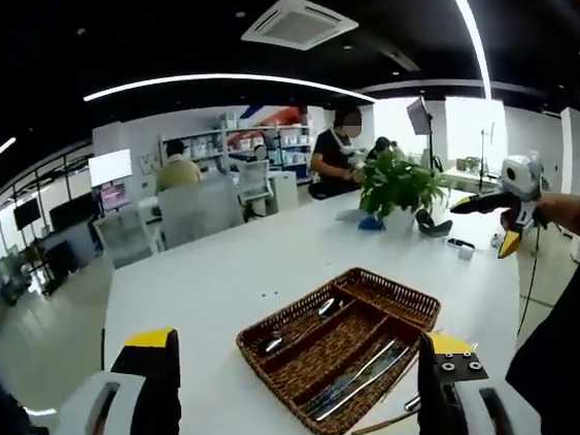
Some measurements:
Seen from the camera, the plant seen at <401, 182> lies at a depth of 0.693 m.
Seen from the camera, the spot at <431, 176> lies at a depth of 0.656 m.
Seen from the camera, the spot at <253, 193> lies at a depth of 2.863 m.
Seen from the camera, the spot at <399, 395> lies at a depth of 0.229 m.
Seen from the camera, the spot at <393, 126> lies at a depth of 4.674 m.
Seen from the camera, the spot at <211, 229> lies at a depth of 1.188 m.
